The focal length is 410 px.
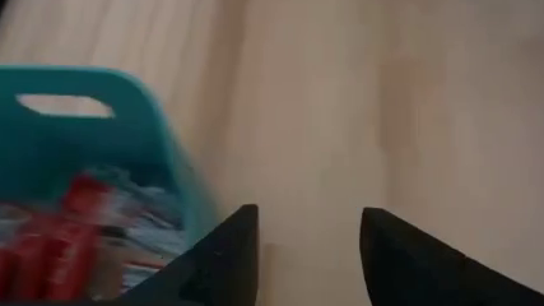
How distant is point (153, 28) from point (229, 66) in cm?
9.3

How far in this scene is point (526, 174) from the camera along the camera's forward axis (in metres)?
0.251

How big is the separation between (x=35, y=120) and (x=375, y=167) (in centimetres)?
22.0

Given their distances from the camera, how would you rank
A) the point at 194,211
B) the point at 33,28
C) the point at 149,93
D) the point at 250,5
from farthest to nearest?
the point at 33,28, the point at 250,5, the point at 194,211, the point at 149,93

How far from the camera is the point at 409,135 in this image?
0.279m

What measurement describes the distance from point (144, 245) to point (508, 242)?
0.214 meters

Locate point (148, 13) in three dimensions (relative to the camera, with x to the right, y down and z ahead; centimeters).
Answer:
(-11.5, -13.0, 38.7)

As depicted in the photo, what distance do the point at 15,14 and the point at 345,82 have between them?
1.170 ft

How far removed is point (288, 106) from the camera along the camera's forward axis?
12.22 inches

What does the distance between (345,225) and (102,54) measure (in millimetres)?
268

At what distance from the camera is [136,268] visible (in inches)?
9.14

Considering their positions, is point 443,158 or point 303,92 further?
point 303,92

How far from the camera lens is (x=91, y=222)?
258mm

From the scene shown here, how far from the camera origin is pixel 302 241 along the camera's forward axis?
0.874 feet

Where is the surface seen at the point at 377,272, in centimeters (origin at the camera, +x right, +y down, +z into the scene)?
(2.3, 2.6, 9.0)

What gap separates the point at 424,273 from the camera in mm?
69

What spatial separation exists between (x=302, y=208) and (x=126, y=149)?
121mm

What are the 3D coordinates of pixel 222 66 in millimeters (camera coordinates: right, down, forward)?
(-41, -70, 340)

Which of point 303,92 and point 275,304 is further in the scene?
point 303,92

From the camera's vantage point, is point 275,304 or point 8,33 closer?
point 275,304

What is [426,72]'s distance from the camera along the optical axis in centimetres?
29.6

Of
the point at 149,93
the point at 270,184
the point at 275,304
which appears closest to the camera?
the point at 149,93

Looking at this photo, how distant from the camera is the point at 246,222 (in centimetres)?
9.2
